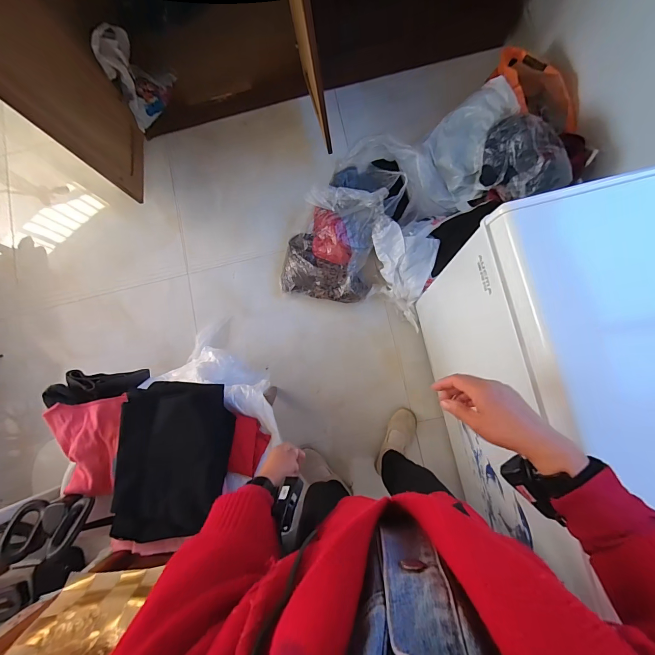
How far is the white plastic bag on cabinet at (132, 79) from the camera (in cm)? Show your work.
Edges: (103, 23), (161, 114)
Real size ≈ 41.8 cm
Size in pixels = √((161 − 103)² + (114 − 23)²) = 108 px
Focal length ≈ 340 px
Distance from the camera = focal length × real size ÷ size in pixels = 340 × 41.8 ÷ 108 = 131.6 cm
